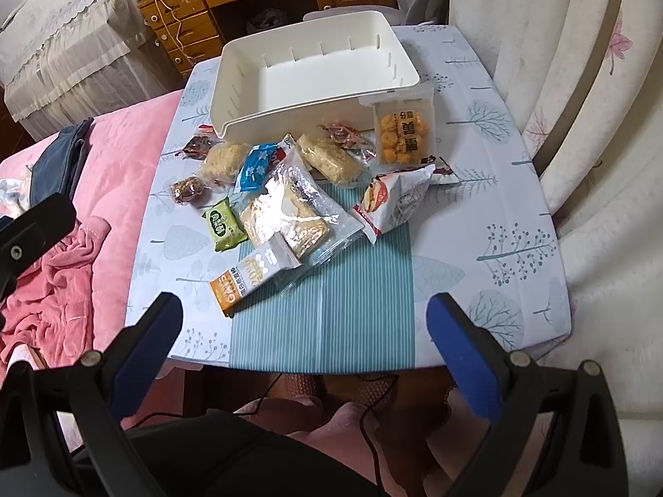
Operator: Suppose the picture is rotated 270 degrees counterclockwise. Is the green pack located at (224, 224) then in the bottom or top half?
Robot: top
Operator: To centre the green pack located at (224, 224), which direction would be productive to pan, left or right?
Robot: left
